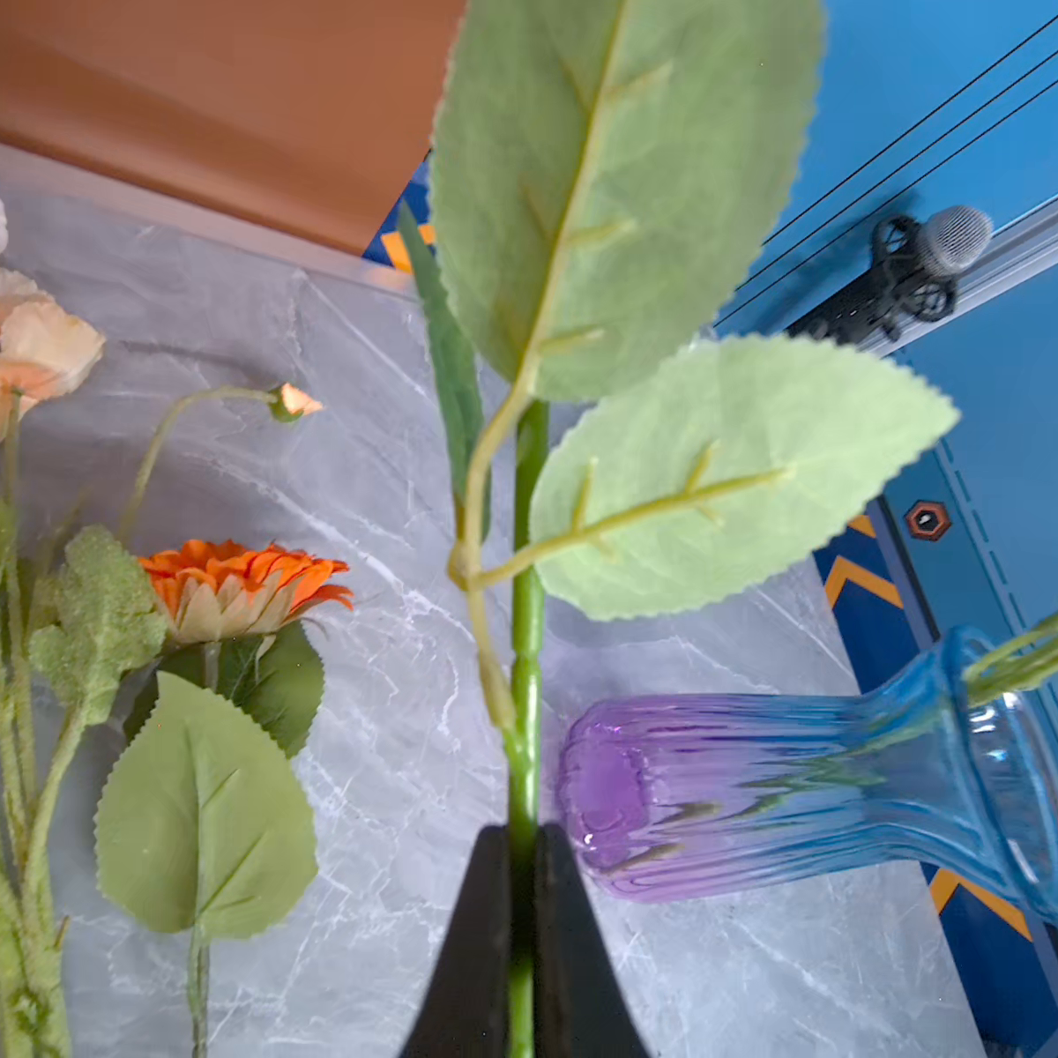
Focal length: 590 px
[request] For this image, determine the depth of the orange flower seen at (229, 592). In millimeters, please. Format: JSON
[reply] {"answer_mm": 214}
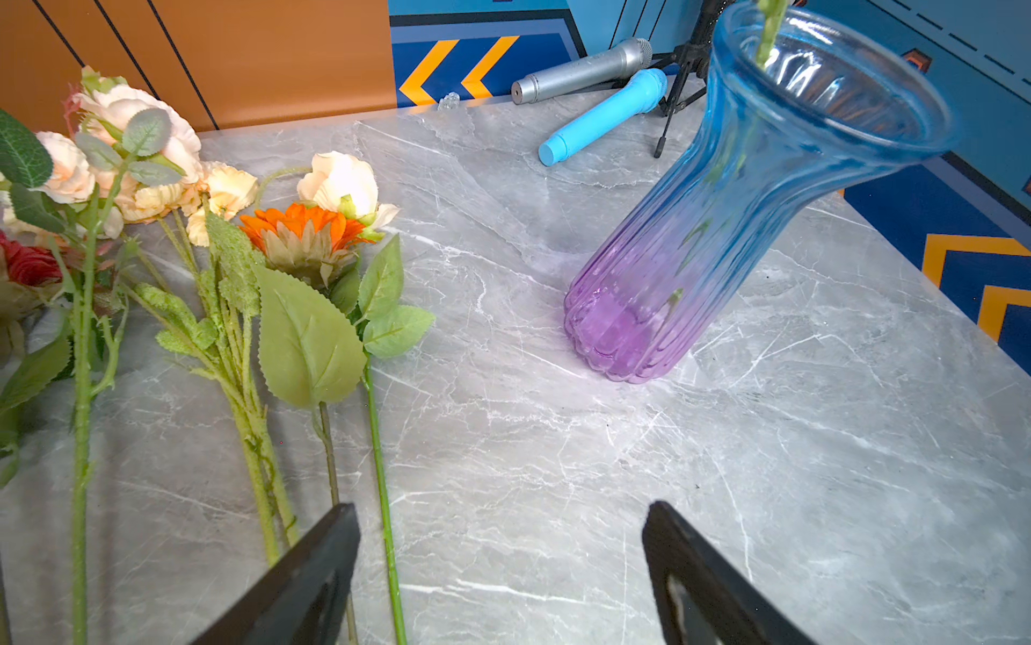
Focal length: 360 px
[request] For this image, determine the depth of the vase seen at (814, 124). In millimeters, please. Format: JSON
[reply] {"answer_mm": 129}
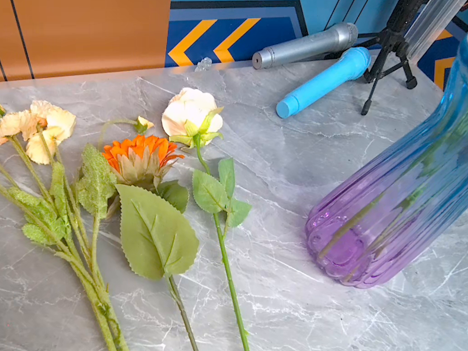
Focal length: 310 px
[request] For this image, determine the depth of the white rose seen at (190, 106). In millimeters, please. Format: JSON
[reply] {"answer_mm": 377}
